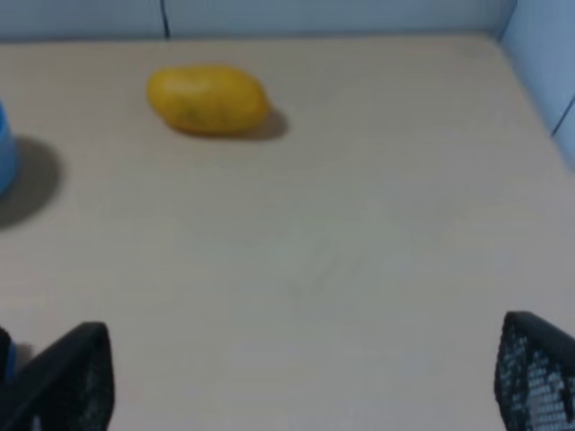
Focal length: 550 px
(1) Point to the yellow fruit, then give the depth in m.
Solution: 208,100, 0.508 m
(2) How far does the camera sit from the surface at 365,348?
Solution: About 0.416 m.
